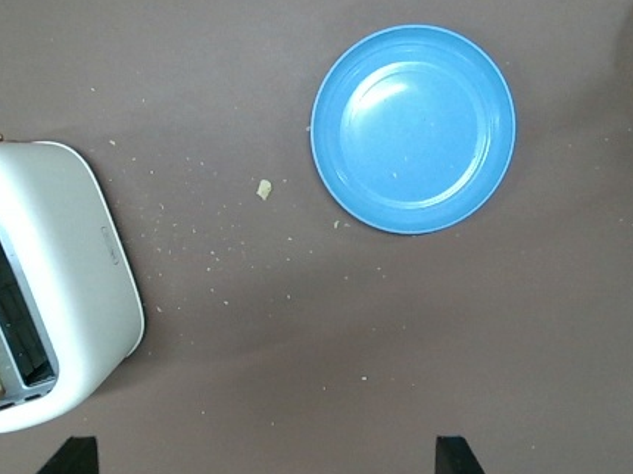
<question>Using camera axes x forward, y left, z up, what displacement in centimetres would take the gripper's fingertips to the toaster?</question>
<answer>(25.1, 20.3, 7.8)</answer>
